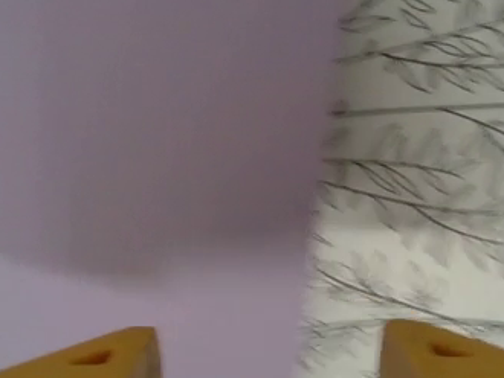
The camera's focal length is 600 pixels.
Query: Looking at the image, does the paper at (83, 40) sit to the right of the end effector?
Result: Nope
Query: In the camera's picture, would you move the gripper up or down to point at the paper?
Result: up
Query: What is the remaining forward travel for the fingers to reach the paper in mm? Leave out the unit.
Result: 36
